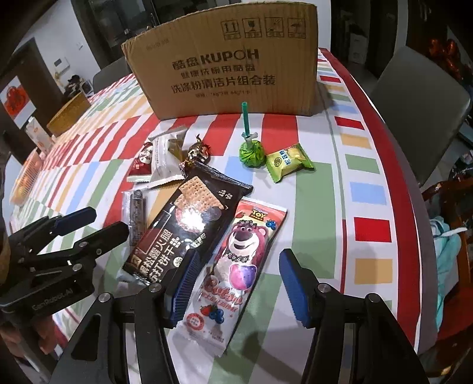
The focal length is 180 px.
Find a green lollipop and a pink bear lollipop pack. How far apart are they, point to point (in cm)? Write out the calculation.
Green lollipop: at (252, 155), depth ≈ 16.1 cm
Pink bear lollipop pack: at (214, 312), depth ≈ 10.7 cm
Gap across the image ≈ 12.1 cm
Depth gap = 16.1 - 10.7 = 5.4 cm
Total distance = √(gap across the image² + depth gap²) = √(12.1² + 5.4²) = 13.3 cm
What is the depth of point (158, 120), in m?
0.256
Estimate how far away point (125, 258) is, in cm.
15.0
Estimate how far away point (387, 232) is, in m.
0.122
